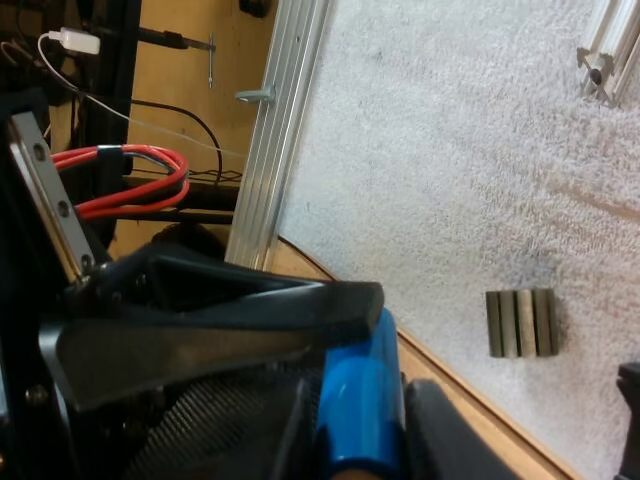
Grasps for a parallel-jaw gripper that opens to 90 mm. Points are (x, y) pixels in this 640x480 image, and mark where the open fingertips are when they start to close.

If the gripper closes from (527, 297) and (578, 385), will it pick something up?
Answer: No

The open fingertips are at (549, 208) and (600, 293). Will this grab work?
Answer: No

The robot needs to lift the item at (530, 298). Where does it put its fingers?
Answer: [[534, 278], [535, 367]]

